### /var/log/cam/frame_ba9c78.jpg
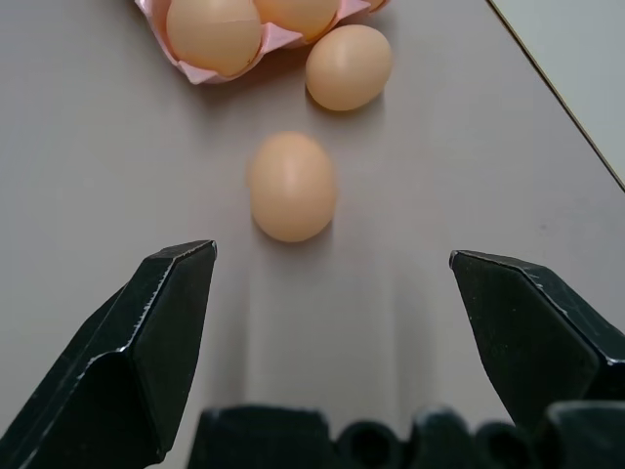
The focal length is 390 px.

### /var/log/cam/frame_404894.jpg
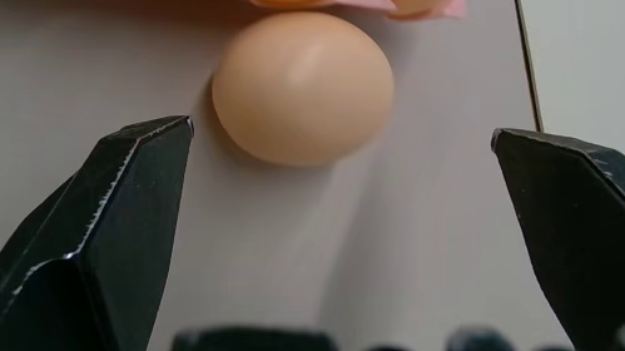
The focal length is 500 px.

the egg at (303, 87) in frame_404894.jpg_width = 1.8 inches.
